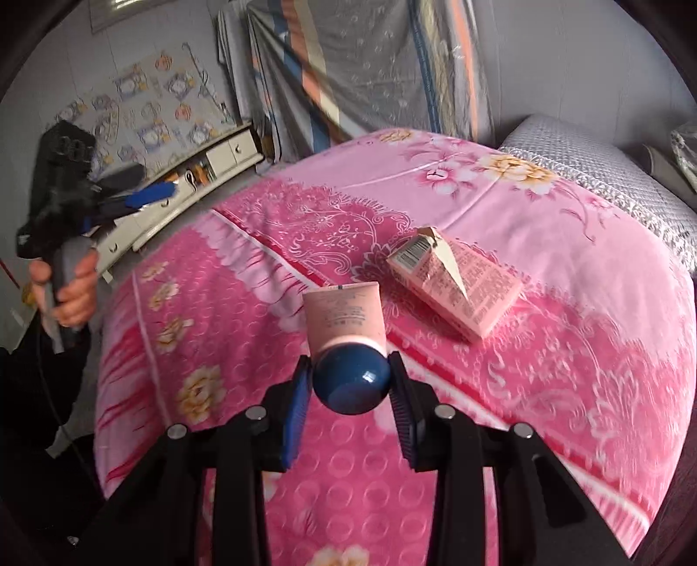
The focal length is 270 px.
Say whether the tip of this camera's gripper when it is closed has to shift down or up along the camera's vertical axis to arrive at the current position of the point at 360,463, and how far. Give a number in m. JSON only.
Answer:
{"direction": "down", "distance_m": 0.063}

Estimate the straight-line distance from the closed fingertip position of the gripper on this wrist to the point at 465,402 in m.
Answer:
0.081

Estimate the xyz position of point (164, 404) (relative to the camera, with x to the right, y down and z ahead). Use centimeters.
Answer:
(-16.0, 9.4, 17.8)

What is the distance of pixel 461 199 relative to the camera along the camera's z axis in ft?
0.954

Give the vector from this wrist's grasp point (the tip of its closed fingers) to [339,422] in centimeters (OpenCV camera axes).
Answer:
(-0.7, 4.4, 2.8)

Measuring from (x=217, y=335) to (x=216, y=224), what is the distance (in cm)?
22.9

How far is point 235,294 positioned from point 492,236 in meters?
0.268

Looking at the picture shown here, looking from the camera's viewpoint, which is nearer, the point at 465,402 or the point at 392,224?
the point at 465,402

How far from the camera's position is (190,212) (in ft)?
6.488

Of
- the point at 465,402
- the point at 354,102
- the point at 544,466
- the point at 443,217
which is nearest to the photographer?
the point at 544,466

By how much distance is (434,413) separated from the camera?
0.245 ft

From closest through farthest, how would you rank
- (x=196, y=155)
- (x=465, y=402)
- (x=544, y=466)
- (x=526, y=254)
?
(x=544, y=466)
(x=465, y=402)
(x=526, y=254)
(x=196, y=155)

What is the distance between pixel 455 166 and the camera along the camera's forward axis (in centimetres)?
34.6

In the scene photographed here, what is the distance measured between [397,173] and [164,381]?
387mm

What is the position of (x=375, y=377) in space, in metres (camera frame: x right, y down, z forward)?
(0.010, 0.031, 0.099)

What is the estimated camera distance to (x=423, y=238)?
0.205 metres

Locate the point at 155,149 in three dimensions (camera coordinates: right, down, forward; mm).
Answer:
(-1653, -1247, 1572)

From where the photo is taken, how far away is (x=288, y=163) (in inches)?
82.27

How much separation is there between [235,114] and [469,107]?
213.8 centimetres

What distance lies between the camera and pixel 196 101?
1626 mm

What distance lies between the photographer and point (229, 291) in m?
0.258

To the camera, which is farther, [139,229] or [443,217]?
[139,229]

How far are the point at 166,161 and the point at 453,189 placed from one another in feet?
8.042

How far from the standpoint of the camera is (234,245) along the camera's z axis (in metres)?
0.318

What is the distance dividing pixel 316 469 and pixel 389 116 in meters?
1.623

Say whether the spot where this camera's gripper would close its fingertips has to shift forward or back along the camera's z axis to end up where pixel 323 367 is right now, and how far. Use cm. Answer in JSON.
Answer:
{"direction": "back", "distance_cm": 2.5}

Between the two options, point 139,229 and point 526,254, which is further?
point 139,229
